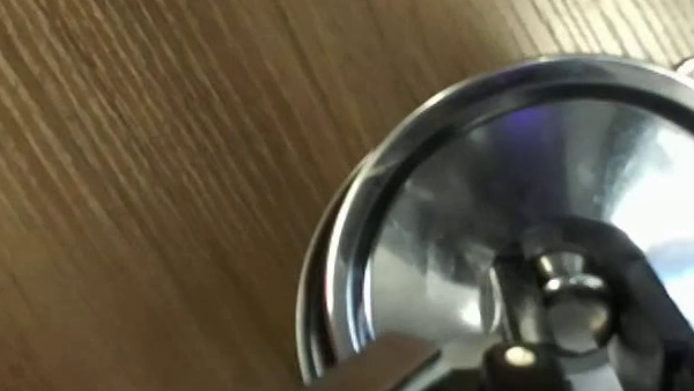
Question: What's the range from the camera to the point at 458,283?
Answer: Somewhere near 178 mm.

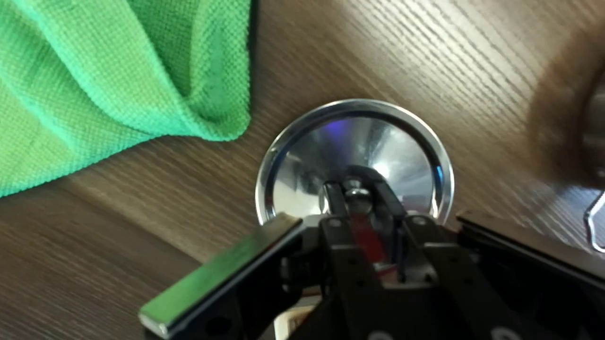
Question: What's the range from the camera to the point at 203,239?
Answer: Somewhere near 190 mm.

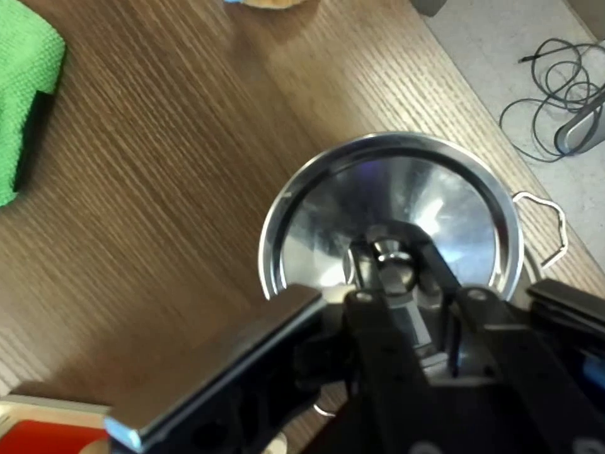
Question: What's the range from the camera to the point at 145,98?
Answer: Somewhere near 236 mm.

